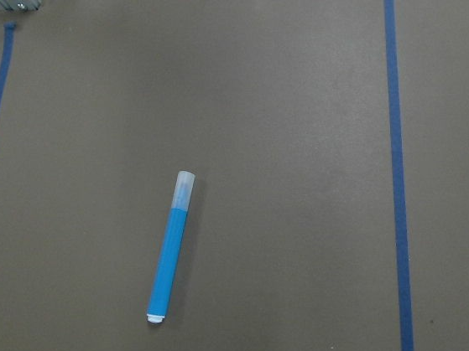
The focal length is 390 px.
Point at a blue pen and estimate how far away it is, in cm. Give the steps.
Pixel: (160, 296)
Opposite edges: (154, 323), (188, 172)
Span in pixels = √((188 - 154)² + (323 - 172)²) = 155 px
True span ≈ 13.4 cm
Depth = focal length · true span / span in pixels = 390 · 13.4 / 155 = 33.7 cm
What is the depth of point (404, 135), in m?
0.363
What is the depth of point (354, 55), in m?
0.388
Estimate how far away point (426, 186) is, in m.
0.349
